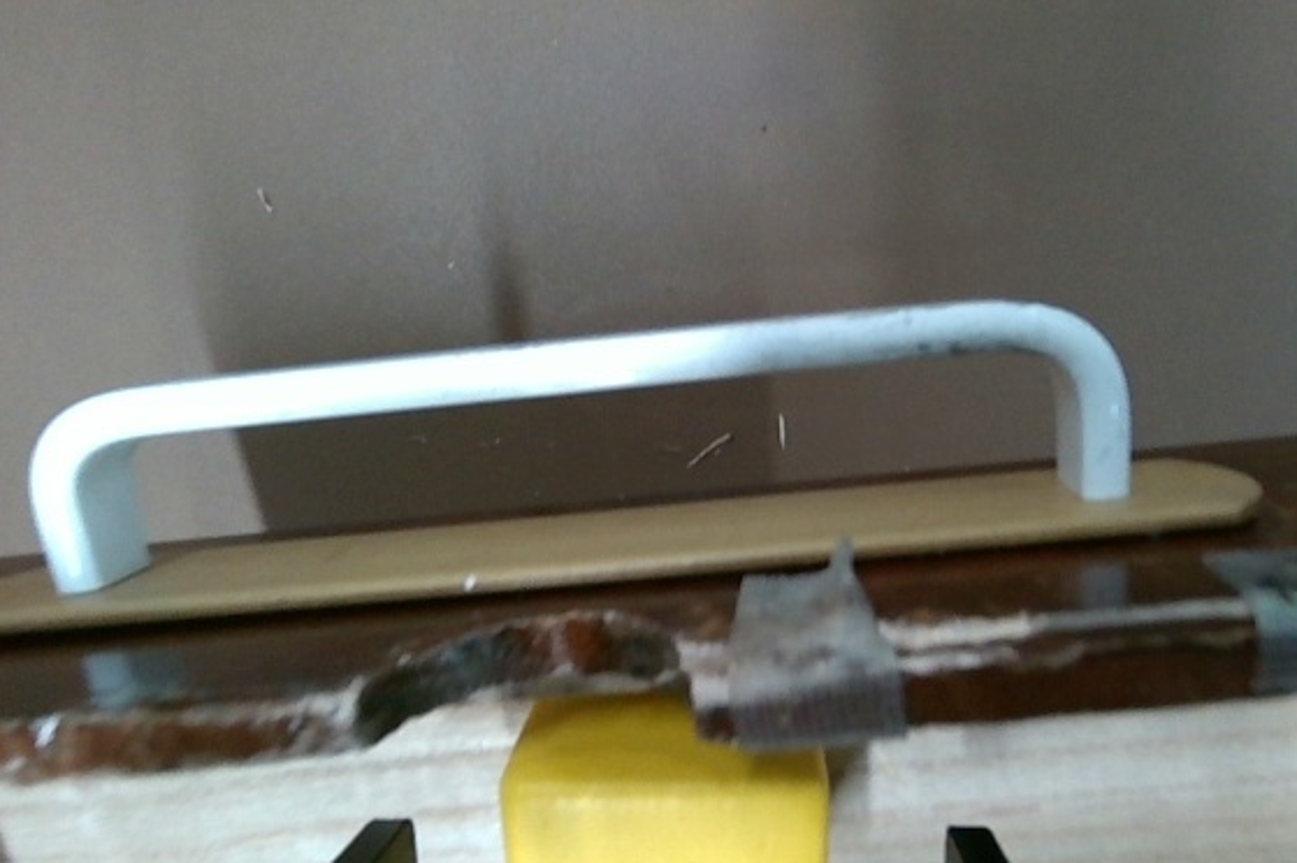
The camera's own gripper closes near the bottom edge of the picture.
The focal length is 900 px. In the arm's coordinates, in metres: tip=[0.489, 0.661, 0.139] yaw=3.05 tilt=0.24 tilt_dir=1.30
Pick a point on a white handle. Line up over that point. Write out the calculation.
White handle: at (84, 504)
Where the gripper would land: (689, 847)
Gap right in the image ≈ -0.090 m
Gap up in the image ≈ 0.068 m
Image right, in the arm's axes = (cos(yaw), sin(yaw)) = (cos(3.05), sin(3.05)) = (-0.996, 0.091)
Image up, in the arm's axes = (-sin(yaw), cos(yaw)) = (-0.091, -0.996)
Move = gap right · image right + gap up · image up = -0.090 · (-0.996, 0.091) + 0.068 · (-0.091, -0.996) = (0.083, -0.076) m
New position = tip + move = (0.489, 0.661) + (0.083, -0.076) = (0.572, 0.585) m
Length of the move = √(0.083² + (-0.076)²) = 0.113 m
Lined up before moving (within 0.02 m)? 0.113 ≥ 0.02, so no
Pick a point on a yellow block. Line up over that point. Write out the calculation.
Yellow block: at (662, 852)
Where the gripper would land: (689, 847)
Gap right in the image ≈ -0.002 m
Gap up in the image ≈ 0.018 m
Image right, in the arm's axes = (cos(yaw), sin(yaw)) = (cos(3.05), sin(3.05)) = (-0.996, 0.091)
Image up, in the arm's axes = (-sin(yaw), cos(yaw)) = (-0.091, -0.996)
Move = gap right · image right + gap up · image up = -0.002 · (-0.996, 0.091) + 0.018 · (-0.091, -0.996) = (0.000, -0.018) m
New position = tip + move = (0.489, 0.661) + (0.000, -0.018) = (0.489, 0.643) m
Length of the move = √(0.000² + (-0.018)²) = 0.018 m
Lined up before moving (within 0.02 m)? 0.018 < 0.02, so yes
